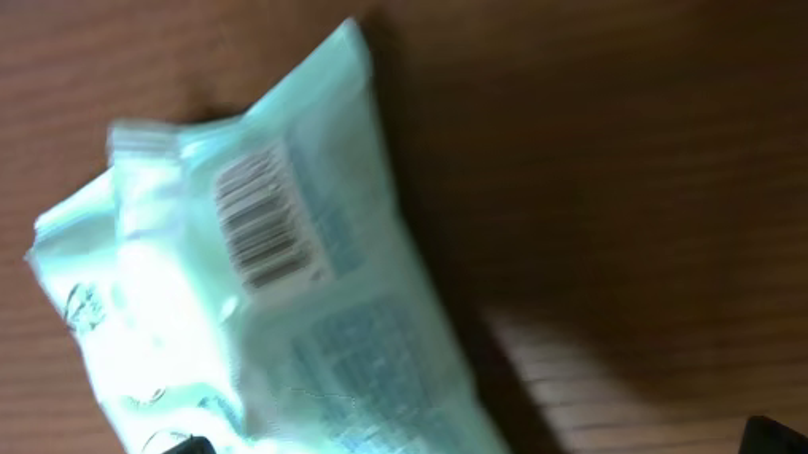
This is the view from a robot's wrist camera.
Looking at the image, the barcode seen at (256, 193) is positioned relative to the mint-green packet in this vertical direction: up.
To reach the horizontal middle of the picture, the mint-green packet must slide right.
